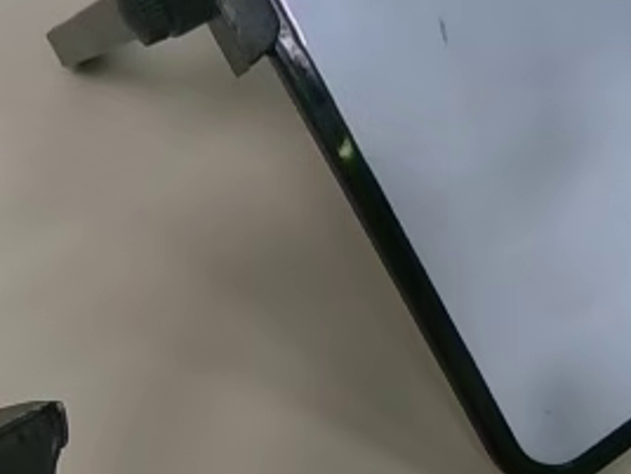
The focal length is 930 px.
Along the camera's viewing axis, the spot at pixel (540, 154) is 14.8 cm out.
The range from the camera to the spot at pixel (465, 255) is 14.4 cm.
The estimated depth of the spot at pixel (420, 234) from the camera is 14.2 cm.
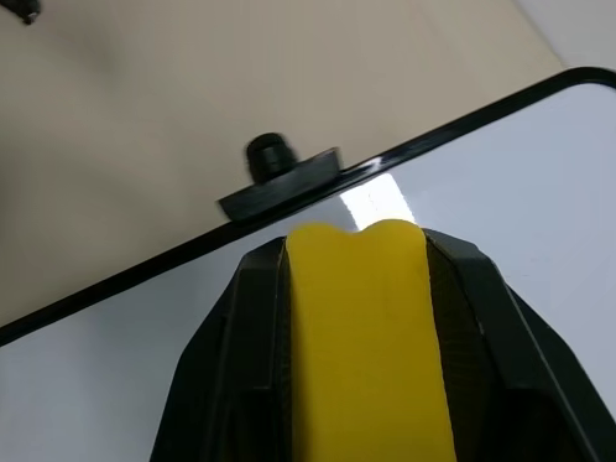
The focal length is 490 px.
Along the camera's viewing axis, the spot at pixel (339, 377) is 8.4 cm out.
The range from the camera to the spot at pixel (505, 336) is 6.8 cm.
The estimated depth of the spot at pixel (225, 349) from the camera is 6.8 cm.
